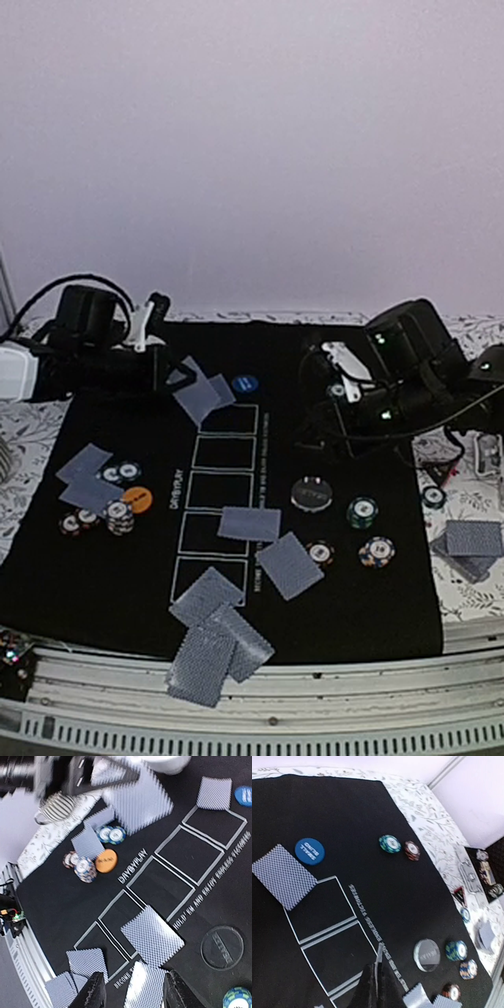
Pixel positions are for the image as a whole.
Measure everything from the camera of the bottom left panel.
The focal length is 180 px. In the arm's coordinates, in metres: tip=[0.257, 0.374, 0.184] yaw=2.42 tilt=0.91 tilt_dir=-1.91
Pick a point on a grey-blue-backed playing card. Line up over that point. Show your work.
Grey-blue-backed playing card: pixel (136, 802)
Spot straight below the gripper: (187, 962)
Offset right in the picture ≈ -0.011 m
Offset up in the picture ≈ 0.173 m
Picture right, in the arm's axes = (cos(yaw), sin(yaw)) = (cos(2.42), sin(2.42)) = (-0.751, 0.661)
Picture up, in the arm's axes = (-sin(yaw), cos(yaw)) = (-0.661, -0.751)
Move = offset right · picture right + offset up · picture up = -0.011 · (-0.751, 0.661) + 0.173 · (-0.661, -0.751) = (-0.106, -0.137) m
Target = tip + move = (0.257, 0.374) + (-0.106, -0.137) = (0.151, 0.237) m
Distance to move = √((-0.106)² + (-0.137)²) = 0.173 m
Lined up to begin with (within 0.02 m)? 0.173 ≥ 0.02, so no
